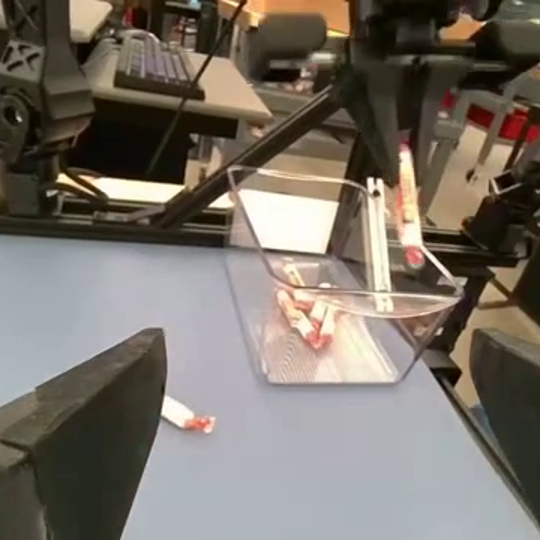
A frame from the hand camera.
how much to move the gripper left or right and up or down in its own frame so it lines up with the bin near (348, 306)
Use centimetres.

3.8 centimetres right / 7.3 centimetres down

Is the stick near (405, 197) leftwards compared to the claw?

no

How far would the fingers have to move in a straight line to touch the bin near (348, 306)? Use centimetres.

21.4 centimetres

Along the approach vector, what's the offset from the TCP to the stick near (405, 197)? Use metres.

0.222 metres

